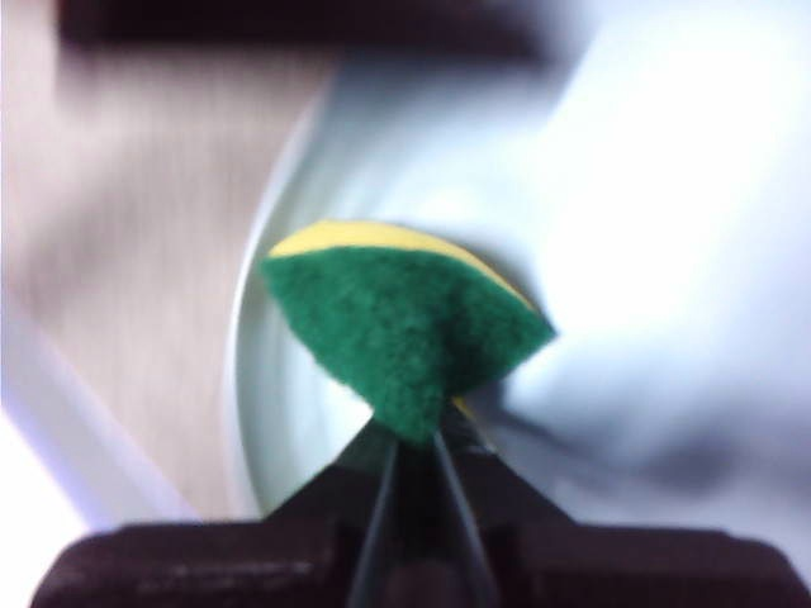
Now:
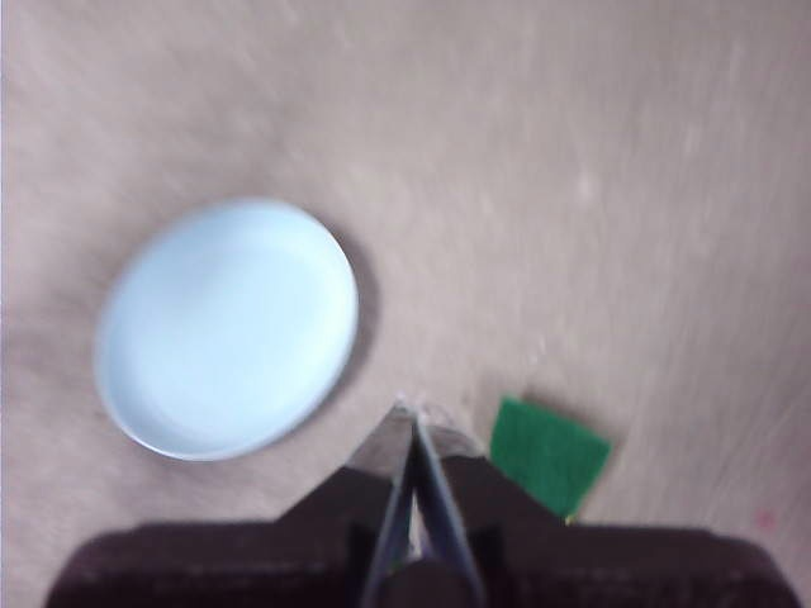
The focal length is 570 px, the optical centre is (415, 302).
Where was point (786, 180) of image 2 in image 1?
out of view
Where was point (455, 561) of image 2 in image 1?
on the gripper
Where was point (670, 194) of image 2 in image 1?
out of view
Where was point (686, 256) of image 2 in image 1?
out of view
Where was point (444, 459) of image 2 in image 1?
on the gripper
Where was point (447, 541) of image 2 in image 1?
on the gripper
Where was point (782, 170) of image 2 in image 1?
out of view
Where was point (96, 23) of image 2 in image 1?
out of view
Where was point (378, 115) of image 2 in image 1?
out of view
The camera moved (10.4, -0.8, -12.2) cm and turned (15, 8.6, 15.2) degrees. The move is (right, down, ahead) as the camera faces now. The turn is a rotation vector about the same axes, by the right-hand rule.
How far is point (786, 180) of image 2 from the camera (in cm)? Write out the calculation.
In image 1: out of view, so can't triangulate
Depth by eye ≈ 40.5 cm
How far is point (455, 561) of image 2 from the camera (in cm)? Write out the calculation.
In image 1: it moves with the camera, so can't triangulate
Depth by eye ≈ 8.4 cm
